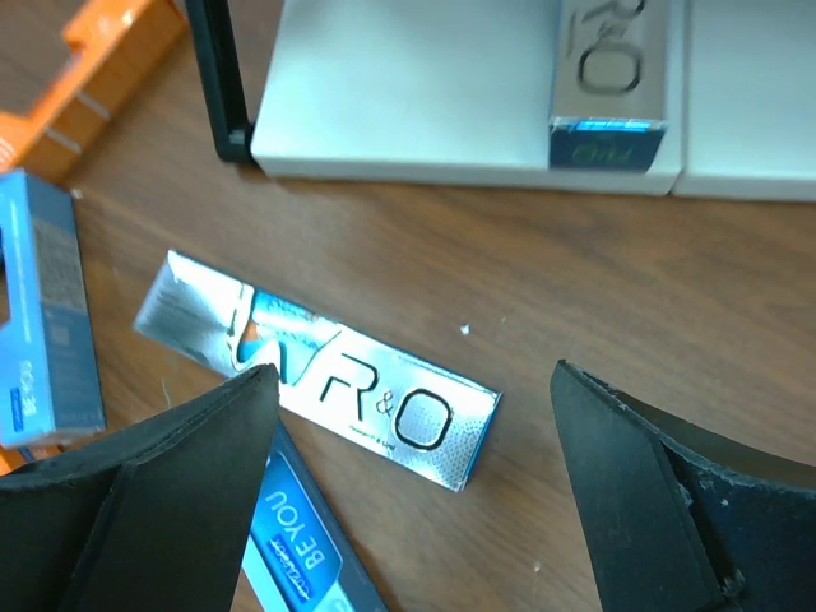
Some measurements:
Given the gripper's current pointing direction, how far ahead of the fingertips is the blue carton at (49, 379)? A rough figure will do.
about 6 centimeters
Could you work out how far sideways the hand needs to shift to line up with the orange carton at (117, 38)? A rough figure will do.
19 centimeters left
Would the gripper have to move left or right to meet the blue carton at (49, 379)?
left
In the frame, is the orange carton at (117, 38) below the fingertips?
no
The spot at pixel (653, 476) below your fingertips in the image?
yes
